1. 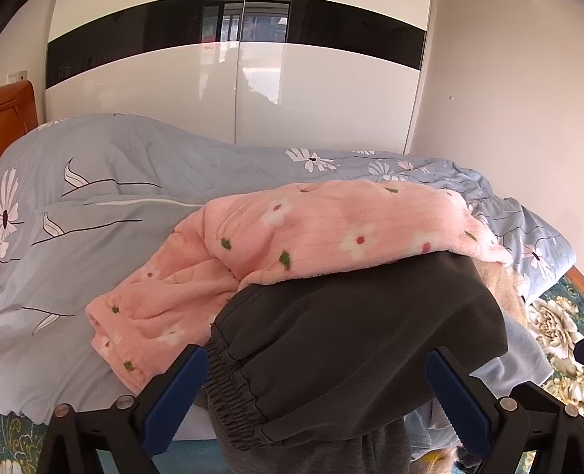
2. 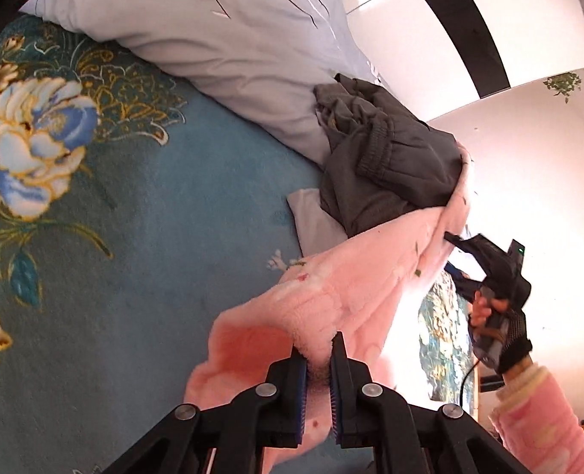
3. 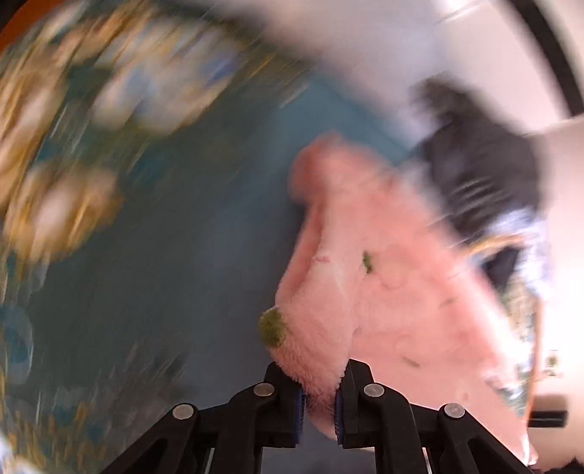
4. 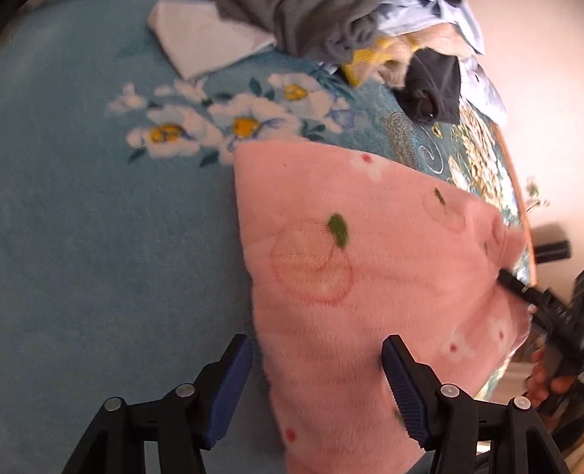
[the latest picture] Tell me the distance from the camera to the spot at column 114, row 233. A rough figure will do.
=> 144 millimeters
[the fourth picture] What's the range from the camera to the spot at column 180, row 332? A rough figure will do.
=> 151 millimeters
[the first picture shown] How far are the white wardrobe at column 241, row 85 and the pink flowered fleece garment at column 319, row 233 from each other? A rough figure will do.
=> 1189 millimeters
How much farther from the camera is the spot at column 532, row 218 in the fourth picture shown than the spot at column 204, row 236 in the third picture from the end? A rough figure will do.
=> 1170 millimeters
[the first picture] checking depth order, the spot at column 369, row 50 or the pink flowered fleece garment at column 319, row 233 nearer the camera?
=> the pink flowered fleece garment at column 319, row 233
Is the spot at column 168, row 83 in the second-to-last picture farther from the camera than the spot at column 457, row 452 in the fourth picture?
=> yes
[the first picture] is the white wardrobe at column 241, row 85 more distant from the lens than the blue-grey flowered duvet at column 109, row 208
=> yes
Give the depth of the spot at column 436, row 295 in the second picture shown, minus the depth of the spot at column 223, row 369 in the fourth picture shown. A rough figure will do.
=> 645 millimeters
